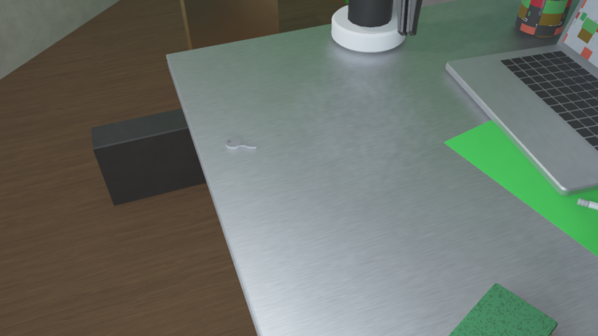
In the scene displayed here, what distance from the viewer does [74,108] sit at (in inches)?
94.08

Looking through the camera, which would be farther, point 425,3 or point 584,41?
point 425,3

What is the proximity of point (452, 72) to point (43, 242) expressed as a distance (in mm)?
1548

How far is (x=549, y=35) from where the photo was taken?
0.90 m

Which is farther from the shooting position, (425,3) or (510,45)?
(425,3)

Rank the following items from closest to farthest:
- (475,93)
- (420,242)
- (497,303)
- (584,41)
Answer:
(497,303)
(420,242)
(475,93)
(584,41)

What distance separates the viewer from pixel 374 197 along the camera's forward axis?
2.030ft

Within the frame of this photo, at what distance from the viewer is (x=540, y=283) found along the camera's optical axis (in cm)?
52.3

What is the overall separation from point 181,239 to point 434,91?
1.23 metres

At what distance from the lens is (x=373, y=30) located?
86.5 centimetres

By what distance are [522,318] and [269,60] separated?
1.878 ft

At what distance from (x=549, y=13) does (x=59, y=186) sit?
179.6 centimetres

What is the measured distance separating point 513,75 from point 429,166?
25.6cm

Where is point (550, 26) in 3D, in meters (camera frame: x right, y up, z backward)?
(0.435, 0.245, -0.885)

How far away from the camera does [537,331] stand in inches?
17.84

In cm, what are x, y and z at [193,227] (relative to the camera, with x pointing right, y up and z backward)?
(-37.6, -21.2, -182.2)

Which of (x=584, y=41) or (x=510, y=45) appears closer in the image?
(x=584, y=41)

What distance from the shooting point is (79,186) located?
1.99 meters

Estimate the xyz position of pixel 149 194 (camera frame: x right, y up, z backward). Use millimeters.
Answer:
(-561, -99, -1929)

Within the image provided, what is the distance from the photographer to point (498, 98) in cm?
74.8

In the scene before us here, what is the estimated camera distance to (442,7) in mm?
1004

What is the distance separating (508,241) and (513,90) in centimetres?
29.4

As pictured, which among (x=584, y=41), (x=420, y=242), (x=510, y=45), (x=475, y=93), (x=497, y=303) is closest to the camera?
(x=497, y=303)
